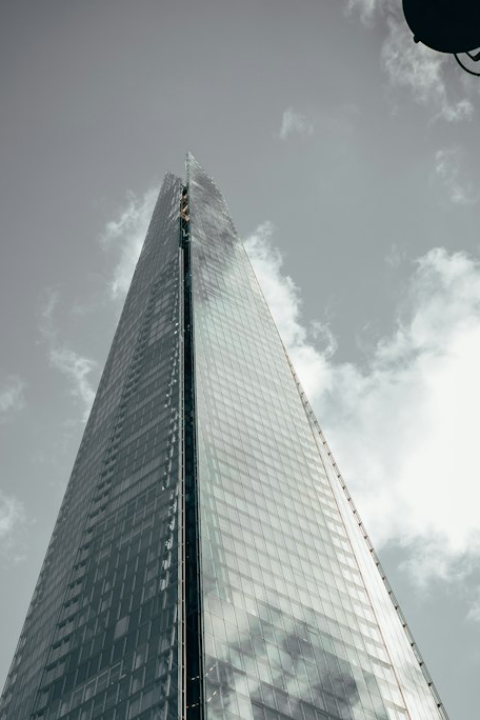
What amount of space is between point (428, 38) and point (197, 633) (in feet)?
207

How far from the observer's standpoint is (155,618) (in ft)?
247

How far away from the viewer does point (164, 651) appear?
70104mm

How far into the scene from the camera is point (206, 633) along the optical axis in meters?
71.5

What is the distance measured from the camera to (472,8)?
497 inches

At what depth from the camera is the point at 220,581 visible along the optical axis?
7820cm

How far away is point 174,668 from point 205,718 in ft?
16.7

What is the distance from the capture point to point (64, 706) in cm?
7572

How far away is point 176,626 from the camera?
7149 centimetres

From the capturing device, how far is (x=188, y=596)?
76010mm

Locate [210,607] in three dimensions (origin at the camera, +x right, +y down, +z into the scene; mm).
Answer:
(-2089, 17923, 74501)

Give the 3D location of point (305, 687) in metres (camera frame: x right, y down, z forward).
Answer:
(4.77, 23.25, 72.86)

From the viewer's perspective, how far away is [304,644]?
7794 centimetres

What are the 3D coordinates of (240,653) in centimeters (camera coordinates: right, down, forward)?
(13, 2031, 7115)
